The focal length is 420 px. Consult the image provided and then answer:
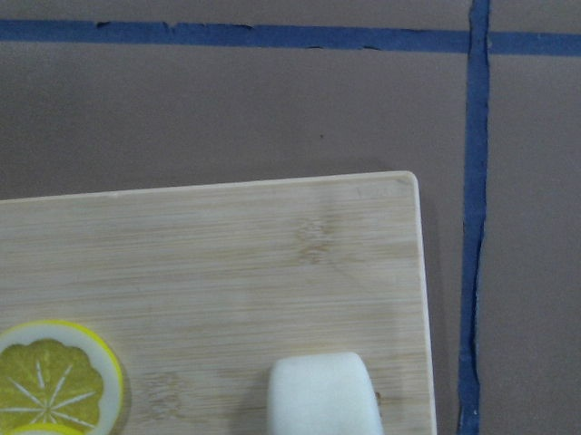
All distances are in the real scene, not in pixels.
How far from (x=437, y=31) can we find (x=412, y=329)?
0.412 ft

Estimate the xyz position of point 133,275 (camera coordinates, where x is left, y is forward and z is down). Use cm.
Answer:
(6.1, 16.5, 2.2)

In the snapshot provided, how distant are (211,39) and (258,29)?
2.0 centimetres

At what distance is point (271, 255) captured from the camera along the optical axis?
0.165 m

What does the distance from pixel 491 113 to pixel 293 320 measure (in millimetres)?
120

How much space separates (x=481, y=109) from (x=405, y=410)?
0.418 feet

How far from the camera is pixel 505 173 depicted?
179 millimetres

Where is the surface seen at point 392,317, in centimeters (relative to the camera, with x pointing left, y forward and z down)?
(-3.9, 16.3, 3.8)

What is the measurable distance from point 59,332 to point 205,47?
130mm

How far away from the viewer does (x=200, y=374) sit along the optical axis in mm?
164

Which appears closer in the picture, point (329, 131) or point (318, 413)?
point (318, 413)

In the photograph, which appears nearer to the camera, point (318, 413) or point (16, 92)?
point (318, 413)

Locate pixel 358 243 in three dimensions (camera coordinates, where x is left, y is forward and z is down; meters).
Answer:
(-0.026, 0.164, 0.009)

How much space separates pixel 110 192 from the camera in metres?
0.168

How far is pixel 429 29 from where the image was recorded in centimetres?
18.1

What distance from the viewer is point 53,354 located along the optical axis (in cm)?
16.2

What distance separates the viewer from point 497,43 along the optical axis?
0.590 feet

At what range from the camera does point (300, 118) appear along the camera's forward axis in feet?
0.592

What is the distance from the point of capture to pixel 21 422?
16.2cm

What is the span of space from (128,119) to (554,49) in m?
0.185
